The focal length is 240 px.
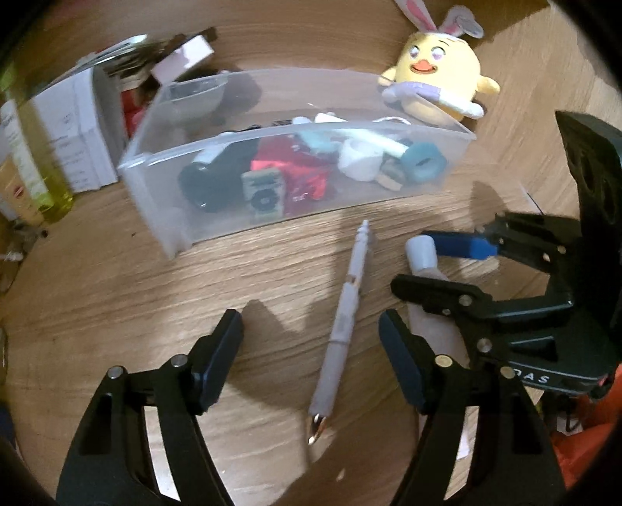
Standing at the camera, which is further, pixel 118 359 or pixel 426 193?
pixel 426 193

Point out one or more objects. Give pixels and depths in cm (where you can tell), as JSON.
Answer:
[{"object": "yellow plush chick", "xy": [435, 84], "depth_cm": 25.2}, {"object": "tube", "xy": [422, 253], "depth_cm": 14.0}, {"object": "clear plastic bin", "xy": [163, 230]}, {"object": "white-grey pen", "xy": [344, 319], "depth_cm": 12.1}]

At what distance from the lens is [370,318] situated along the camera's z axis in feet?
0.441

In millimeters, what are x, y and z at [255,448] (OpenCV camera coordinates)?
(-27, 96, 86)

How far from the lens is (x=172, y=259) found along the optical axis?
143 mm

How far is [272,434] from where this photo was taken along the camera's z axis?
9.2 centimetres

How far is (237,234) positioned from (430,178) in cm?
17.1

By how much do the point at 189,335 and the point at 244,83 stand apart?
0.234 m

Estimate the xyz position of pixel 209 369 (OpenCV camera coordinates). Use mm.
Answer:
(-35, 41, 70)

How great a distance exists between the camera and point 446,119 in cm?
17.9

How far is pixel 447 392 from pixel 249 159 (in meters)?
0.129

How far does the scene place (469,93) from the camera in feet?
0.807

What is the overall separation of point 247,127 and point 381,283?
22.1 cm

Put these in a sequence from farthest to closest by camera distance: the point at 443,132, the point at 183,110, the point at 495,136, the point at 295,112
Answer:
the point at 495,136 → the point at 295,112 → the point at 183,110 → the point at 443,132

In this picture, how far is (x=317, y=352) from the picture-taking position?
120 mm

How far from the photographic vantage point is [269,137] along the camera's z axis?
4.14 inches

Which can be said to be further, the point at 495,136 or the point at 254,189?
the point at 495,136

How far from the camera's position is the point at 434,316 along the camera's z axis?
0.115 m
